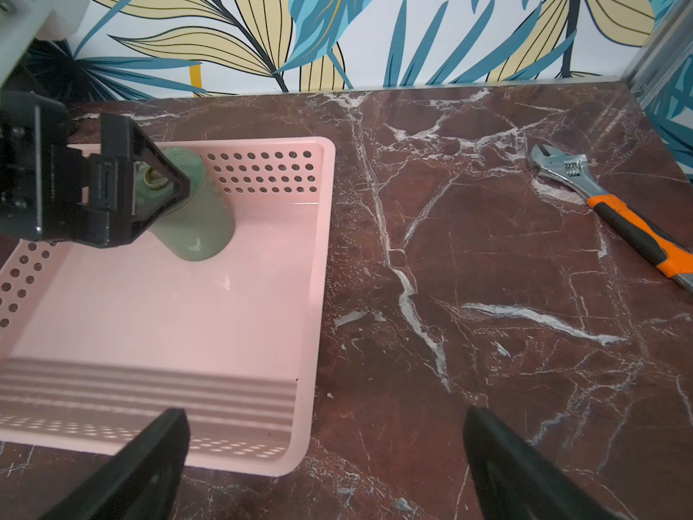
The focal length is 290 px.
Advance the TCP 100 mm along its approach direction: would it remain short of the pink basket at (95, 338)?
yes

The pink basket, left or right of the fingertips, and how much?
235 mm to the left

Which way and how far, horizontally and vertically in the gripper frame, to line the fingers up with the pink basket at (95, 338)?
235 mm to the left, 115 mm down

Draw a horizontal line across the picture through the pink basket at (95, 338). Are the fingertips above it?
no

